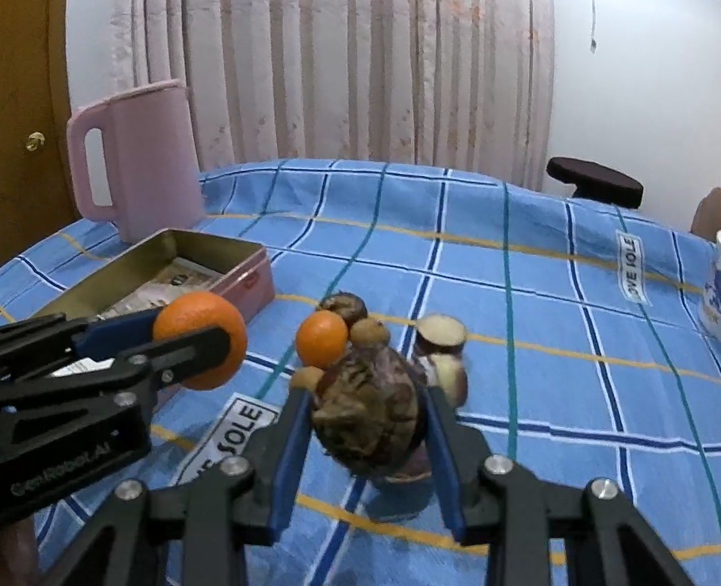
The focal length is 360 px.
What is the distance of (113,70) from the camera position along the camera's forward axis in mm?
659

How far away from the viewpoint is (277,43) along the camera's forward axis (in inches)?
37.65

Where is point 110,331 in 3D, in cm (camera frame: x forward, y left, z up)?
(13.7, 11.5, -1.7)

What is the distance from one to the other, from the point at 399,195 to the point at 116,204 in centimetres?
38.1

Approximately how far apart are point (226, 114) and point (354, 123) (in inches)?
20.50

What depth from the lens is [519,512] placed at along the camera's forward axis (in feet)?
0.186

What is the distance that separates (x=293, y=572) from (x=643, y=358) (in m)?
0.288

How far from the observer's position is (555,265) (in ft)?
1.130

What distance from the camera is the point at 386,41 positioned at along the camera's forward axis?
3.841 feet

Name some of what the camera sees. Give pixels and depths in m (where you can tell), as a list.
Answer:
- smaller orange (321, 340): 0.225 m
- big orange (203, 321)
- brown wrinkled fruit (365, 413): 0.098 m
- open tin (233, 269)
- blue checked cloth (580, 375): 0.216 m

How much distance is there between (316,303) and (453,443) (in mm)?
226

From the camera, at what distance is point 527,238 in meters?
0.367

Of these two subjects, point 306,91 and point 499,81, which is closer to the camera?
point 306,91

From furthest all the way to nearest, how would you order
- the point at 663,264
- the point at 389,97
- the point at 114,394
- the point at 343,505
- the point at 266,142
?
the point at 389,97 > the point at 266,142 > the point at 663,264 > the point at 343,505 > the point at 114,394

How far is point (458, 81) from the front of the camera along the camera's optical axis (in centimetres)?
148.7

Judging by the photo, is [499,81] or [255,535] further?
[499,81]

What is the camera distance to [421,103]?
4.514ft

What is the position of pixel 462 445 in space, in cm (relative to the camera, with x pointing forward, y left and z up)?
(8.2, -2.6, -3.8)
